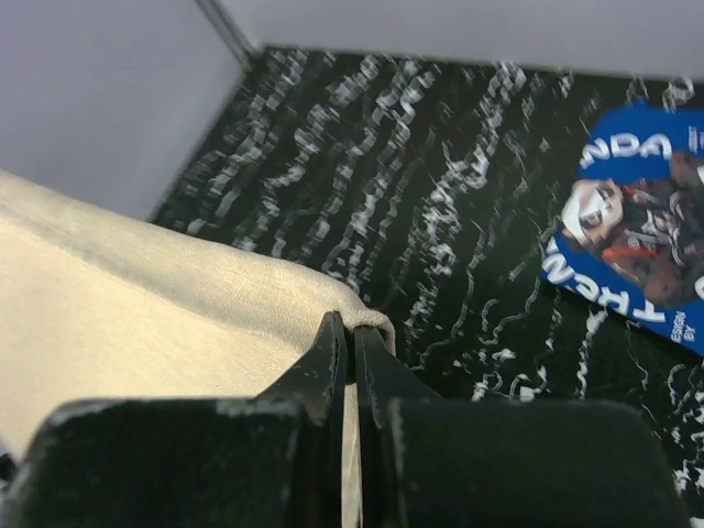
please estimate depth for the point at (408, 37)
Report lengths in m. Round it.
From the lens, the point at (408, 37) is about 0.68 m away.

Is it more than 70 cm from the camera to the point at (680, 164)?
no

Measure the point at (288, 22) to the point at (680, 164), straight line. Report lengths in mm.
The point at (288, 22) and the point at (680, 164) are 663 mm apart.

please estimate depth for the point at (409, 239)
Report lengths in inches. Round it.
From the lens, the point at (409, 239) is about 23 in away.

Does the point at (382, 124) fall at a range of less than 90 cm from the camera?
yes

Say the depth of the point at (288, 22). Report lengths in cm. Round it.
From the viewpoint of this photo, the point at (288, 22) is 78 cm away.

